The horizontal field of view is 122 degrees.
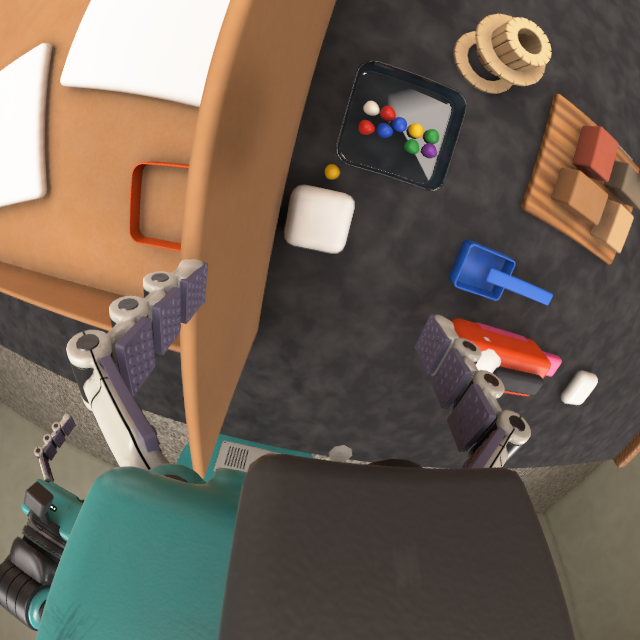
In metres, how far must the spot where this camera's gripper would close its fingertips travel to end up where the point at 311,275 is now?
0.326

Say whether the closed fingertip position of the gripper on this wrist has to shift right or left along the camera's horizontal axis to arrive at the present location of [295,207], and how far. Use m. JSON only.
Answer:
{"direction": "left", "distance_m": 0.032}

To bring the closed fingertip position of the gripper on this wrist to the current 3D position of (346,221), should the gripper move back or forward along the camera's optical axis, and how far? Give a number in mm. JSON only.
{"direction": "forward", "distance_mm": 242}

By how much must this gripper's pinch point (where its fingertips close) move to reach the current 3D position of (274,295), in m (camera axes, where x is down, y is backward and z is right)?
(-0.034, -0.340, -0.074)

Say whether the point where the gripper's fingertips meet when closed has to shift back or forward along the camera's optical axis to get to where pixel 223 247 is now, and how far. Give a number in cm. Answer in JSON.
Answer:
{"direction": "forward", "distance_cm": 3.9}

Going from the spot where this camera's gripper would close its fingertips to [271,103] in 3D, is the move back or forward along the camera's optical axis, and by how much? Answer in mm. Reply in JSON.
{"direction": "forward", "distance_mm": 35}

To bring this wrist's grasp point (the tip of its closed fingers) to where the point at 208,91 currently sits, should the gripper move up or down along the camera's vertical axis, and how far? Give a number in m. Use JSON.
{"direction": "up", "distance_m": 0.097}

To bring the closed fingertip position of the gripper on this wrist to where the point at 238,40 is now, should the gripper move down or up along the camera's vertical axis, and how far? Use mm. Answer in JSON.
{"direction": "up", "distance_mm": 121}

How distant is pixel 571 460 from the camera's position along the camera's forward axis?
2.587 feet

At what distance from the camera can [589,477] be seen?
2467 millimetres

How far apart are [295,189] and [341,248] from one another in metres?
0.105

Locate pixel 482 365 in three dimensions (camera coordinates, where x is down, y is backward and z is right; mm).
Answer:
(72, -421, 256)

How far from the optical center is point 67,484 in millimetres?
2029

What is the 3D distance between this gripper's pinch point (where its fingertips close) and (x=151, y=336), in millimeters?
82

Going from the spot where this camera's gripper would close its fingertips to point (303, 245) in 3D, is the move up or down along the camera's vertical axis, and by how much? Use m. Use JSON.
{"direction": "up", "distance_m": 0.098}

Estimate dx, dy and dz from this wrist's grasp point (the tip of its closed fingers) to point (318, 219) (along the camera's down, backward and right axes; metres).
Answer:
(-0.129, -0.239, -0.001)

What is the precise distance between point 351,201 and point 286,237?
104 mm

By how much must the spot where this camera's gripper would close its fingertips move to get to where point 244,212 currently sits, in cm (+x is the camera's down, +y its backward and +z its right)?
(-7.7, -6.8, -5.7)

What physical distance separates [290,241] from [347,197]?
100 mm

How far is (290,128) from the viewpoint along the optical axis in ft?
0.966
